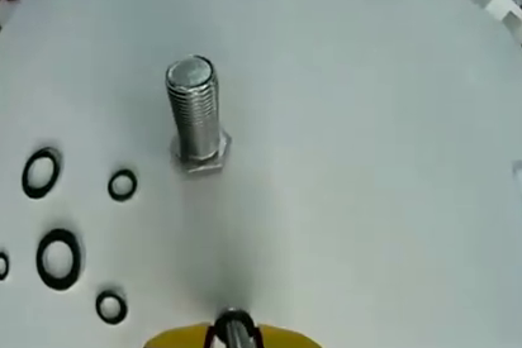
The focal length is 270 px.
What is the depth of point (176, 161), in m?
0.15
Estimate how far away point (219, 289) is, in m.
0.13
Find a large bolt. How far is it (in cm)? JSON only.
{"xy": [194, 111], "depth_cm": 9.7}
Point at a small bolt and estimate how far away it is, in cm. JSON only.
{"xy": [236, 346], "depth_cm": 9.3}
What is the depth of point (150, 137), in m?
0.15
